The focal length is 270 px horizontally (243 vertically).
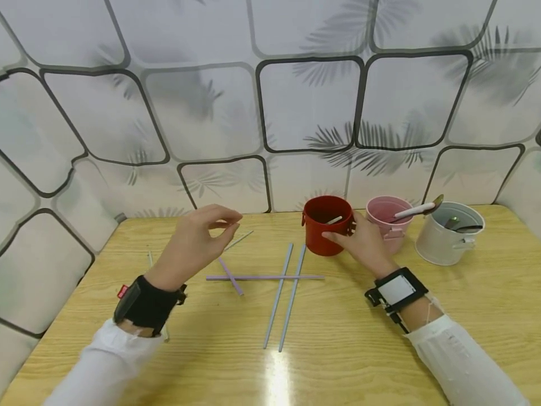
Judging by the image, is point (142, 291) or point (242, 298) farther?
point (242, 298)

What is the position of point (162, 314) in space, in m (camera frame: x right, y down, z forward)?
(-0.141, 0.161, 0.362)

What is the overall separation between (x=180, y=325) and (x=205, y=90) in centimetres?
46.5

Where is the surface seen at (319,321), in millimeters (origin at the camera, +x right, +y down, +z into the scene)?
(86, 233, 475)

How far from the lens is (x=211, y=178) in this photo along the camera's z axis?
62.3cm

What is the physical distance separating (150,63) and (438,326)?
0.618 meters

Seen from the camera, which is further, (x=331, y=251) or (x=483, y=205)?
(x=483, y=205)

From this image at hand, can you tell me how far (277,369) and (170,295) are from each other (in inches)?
8.61

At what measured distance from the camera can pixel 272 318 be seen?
0.485m

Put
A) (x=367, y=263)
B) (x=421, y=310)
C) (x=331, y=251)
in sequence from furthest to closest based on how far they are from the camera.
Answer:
(x=331, y=251) → (x=367, y=263) → (x=421, y=310)

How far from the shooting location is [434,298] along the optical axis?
1.316 feet

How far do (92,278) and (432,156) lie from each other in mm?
794

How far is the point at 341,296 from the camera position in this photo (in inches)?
20.09

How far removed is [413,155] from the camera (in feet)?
1.892

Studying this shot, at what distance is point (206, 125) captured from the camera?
1.735 feet

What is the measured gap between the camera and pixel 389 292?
39.7 centimetres

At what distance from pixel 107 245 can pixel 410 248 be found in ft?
2.295

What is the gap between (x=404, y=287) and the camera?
39.0 centimetres

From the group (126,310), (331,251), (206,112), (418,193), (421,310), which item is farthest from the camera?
(418,193)

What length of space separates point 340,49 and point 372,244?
370mm

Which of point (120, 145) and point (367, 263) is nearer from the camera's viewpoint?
point (367, 263)

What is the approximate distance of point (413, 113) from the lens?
0.522 metres

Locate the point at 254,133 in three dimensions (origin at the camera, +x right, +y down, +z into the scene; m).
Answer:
(-0.032, -0.159, 0.557)
